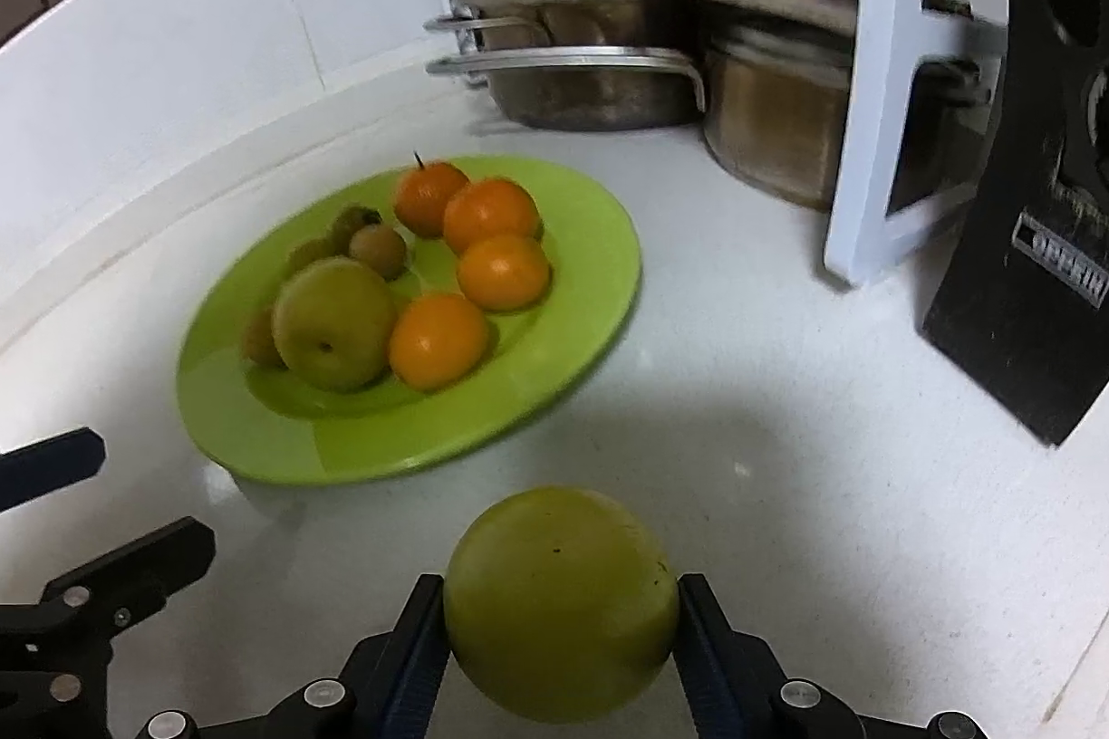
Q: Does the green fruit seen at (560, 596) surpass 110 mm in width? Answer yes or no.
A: No
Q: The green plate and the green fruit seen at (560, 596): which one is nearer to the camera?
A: The green fruit
